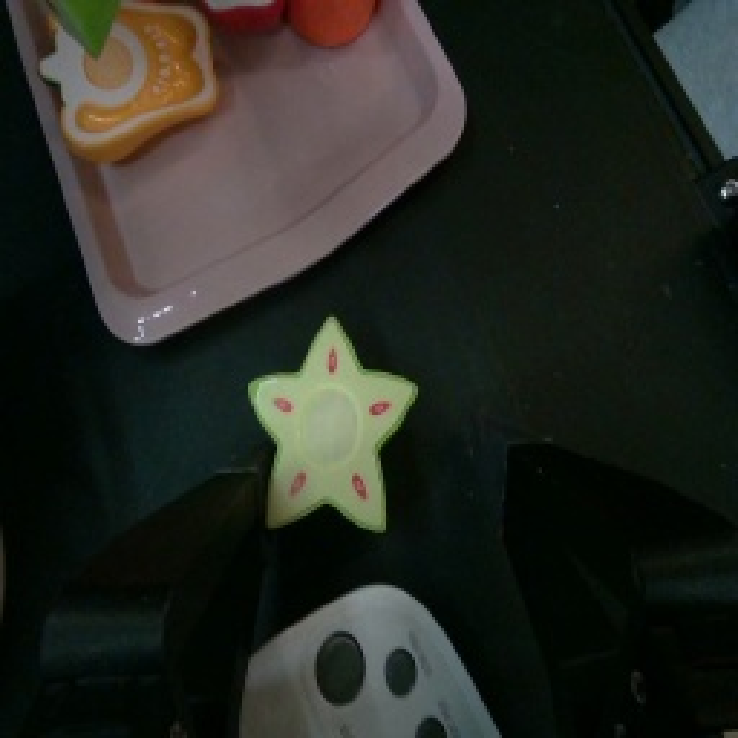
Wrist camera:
Which is nearer in depth, the surface at (344,554) or the surface at (370,90)?
=> the surface at (344,554)
For the log: distance between the surface at (520,624) and the pink tray at (347,159)?
=> 146 millimeters
What is the direct line distance between the surface at (370,90) and the surface at (546,315)?
=> 101 millimeters
How far off is the pink tray at (347,159) from whoever took this picture?
=> 185 millimeters
is the camera less than 300 millimeters away from the surface at (430,157)
Reply YES or NO.
=> YES
What depth does the camera see the surface at (520,624) at?
=> 152 millimeters
I'd like the distance from the camera to the surface at (445,390).
=> 167 millimeters
